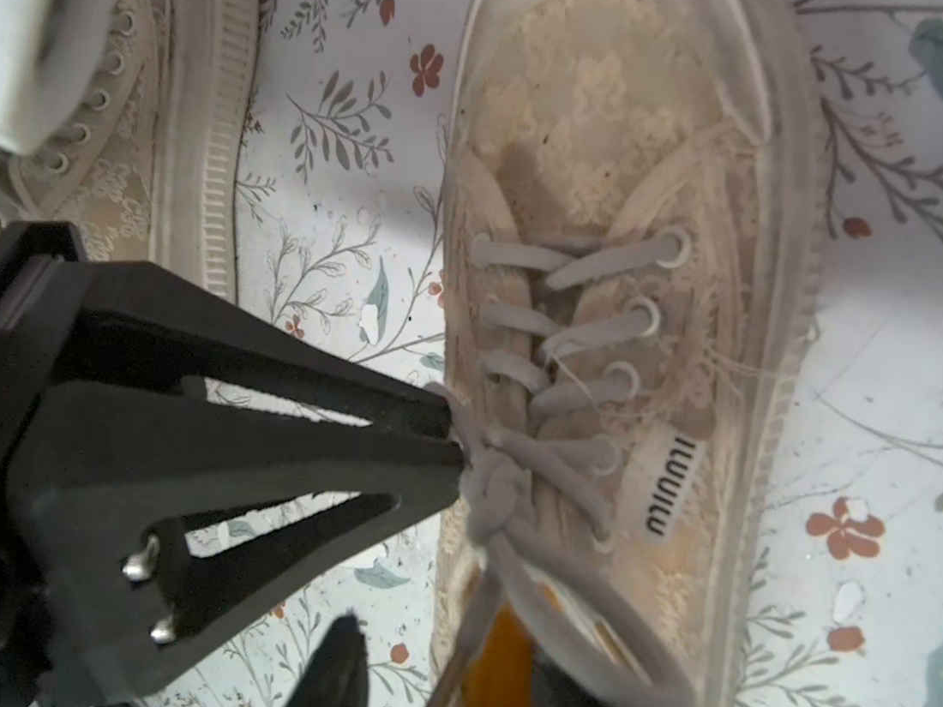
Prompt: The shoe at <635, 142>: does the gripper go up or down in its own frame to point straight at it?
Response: up

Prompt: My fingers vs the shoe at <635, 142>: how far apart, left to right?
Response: 44mm to the right

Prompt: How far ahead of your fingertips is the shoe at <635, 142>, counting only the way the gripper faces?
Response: 80mm

